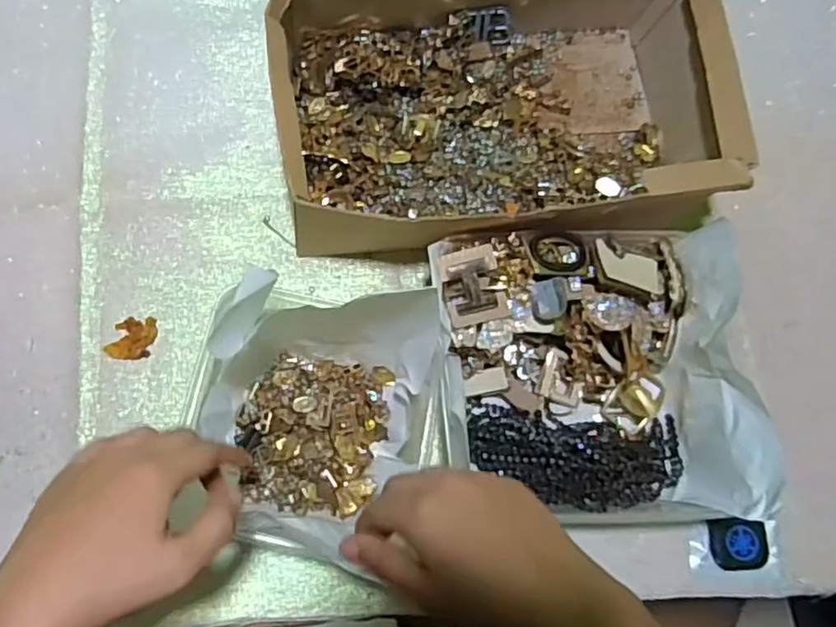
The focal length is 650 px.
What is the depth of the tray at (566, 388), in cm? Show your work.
Edges: (445, 429), (774, 429)
Actual size ~ 23.7 cm
Apparent size = 774 - 445 = 329 px
Depth = focal length * actual size / apparent size = 650 * 23.7 / 329 = 46.8 cm
